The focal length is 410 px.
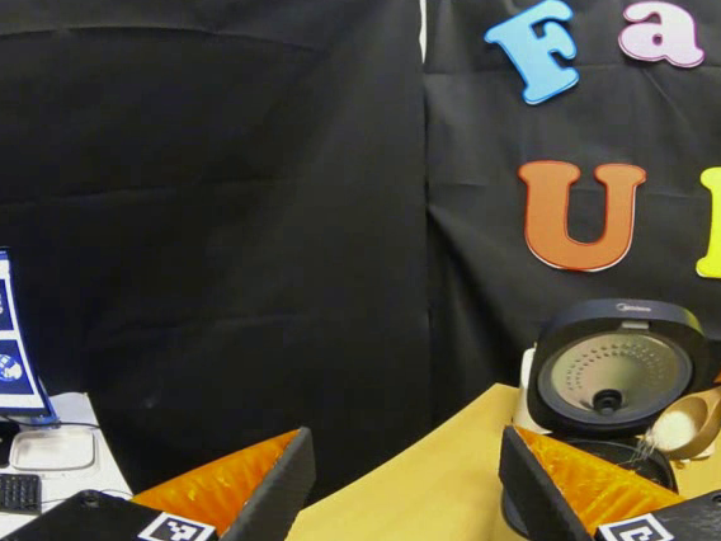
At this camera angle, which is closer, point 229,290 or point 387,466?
point 387,466

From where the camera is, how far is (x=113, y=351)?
2.407ft

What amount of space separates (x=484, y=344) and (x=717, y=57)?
1.140 metres

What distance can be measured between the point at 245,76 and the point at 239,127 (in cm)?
13.4

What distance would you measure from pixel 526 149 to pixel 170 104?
89.3 cm

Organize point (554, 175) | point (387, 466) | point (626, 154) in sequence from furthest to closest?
point (554, 175), point (626, 154), point (387, 466)

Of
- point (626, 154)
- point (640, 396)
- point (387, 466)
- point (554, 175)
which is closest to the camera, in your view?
point (640, 396)

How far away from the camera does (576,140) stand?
90.2cm

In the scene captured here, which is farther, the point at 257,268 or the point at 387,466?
the point at 257,268

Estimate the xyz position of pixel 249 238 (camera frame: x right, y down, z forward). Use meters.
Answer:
(-0.250, -0.080, 0.884)

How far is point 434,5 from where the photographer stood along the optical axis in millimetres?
1058

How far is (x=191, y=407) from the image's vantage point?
2.801ft

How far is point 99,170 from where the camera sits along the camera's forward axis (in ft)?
2.119

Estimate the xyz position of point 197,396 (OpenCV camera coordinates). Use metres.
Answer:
(-0.392, 0.333, 0.861)

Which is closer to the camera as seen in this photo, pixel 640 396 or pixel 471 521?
pixel 640 396

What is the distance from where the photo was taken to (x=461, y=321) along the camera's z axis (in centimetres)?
116.0

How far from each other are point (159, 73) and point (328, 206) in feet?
1.782

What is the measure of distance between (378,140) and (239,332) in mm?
657

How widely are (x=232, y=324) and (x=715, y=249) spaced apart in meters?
1.148

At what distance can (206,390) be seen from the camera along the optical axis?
0.875m

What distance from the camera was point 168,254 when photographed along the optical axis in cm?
77.8

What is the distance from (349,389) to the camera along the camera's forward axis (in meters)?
1.097

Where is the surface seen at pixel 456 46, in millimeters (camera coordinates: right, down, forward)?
(271, -791, 1054)
